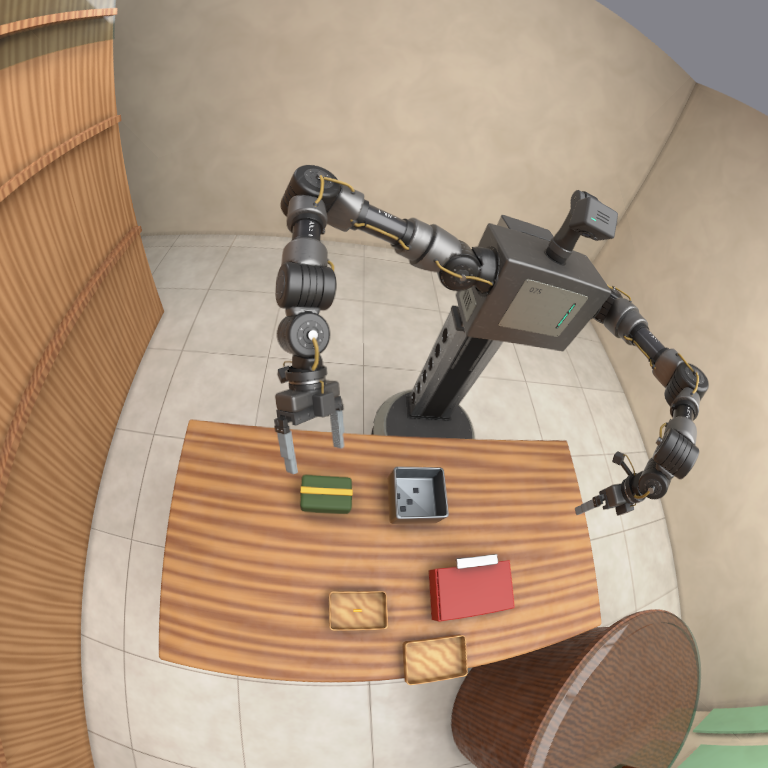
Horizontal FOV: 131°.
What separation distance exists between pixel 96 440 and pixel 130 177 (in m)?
2.332

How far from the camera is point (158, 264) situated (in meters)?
2.289

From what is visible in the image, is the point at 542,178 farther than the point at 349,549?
Yes

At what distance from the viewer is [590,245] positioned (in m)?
2.801

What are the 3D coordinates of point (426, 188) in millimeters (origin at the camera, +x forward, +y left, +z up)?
(2424, -350, 1612)

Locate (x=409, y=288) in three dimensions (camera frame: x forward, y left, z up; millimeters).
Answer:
(2641, -207, 776)

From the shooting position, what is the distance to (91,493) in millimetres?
1213

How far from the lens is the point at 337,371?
2.040 m

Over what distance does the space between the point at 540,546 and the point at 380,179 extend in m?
2.656

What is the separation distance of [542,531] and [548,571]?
0.132 meters

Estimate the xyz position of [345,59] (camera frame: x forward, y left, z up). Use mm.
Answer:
(1505, 262, 2208)

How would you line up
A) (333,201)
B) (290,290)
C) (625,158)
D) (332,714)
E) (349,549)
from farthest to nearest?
(625,158), (332,714), (349,549), (333,201), (290,290)

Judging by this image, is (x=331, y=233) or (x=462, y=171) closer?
(x=462, y=171)

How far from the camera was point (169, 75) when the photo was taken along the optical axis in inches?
52.41

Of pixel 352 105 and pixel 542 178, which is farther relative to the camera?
pixel 542 178

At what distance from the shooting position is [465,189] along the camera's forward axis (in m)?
2.421

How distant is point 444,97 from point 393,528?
104.31 inches

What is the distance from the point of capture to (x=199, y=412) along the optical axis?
1.692 meters

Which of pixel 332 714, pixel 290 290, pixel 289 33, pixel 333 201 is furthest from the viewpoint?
pixel 289 33

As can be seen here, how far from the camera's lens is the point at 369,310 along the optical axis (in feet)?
7.872

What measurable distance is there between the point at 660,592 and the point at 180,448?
131.01 inches

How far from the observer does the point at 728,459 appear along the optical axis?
1.398 m

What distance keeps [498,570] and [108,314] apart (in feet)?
6.771
